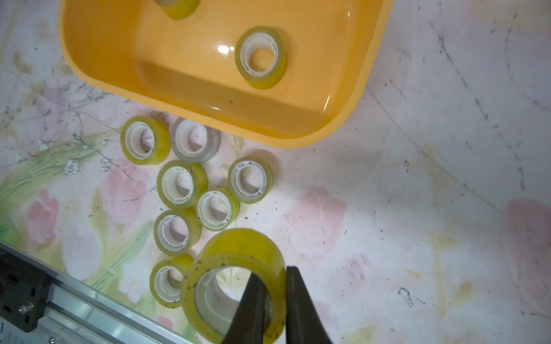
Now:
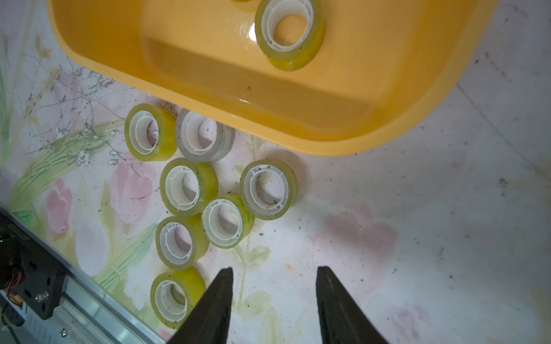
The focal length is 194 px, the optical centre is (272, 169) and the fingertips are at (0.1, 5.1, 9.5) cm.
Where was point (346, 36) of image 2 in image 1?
[302, 65]
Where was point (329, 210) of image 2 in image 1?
[297, 193]
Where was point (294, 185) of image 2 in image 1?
[271, 175]
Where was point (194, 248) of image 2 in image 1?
[190, 234]
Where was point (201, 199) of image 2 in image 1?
[195, 193]
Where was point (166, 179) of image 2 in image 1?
[163, 178]
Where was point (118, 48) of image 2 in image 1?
[117, 70]
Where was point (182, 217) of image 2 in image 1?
[179, 210]
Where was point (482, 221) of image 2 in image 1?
[397, 189]
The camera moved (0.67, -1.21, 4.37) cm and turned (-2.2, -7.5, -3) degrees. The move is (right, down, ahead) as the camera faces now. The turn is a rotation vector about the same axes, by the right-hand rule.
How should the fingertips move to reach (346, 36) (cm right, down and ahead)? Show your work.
Same point in image 1: (302, 65)
Lens distortion: small, but non-square pixels can throw off triangulation
Depth ≈ 13.7 cm
Right of the camera ≈ 5.3 cm
Down from the camera ≈ -8.8 cm
Offset = (right, down, depth) − fingertips = (5.3, -8.8, 13.7) − (0.1, 5.1, 9.5) = (5.2, -13.9, 4.2) cm
Would the fingertips close on that exact spot? no
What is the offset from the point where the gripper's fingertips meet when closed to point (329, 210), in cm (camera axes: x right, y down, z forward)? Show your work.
Same point in image 1: (297, 193)
Lens distortion: small
Without the rotation = (297, 193) rotated by (2.2, 7.5, 3) degrees = (322, 188)
Shift in y = 188 − 210 = -22 px
Pixels from centre = 188 − 169 = 19 px
Depth = (focal length × move down − pixels from centre × move ahead) / shift = (194 × (-1.21) − 19 × 4.37) / (-22) = (-234.74 − 83.03) / (-22) = -317.77 / (-22) = 14.4 cm
Right of the camera ≈ 4.3 cm
Down from the camera ≈ 2.9 cm
Offset = (right, down, depth) − fingertips = (4.3, 2.9, 14.4) − (0.1, 5.1, 9.5) = (4.2, -2.2, 4.9) cm
Would the fingertips close on that exact spot? no
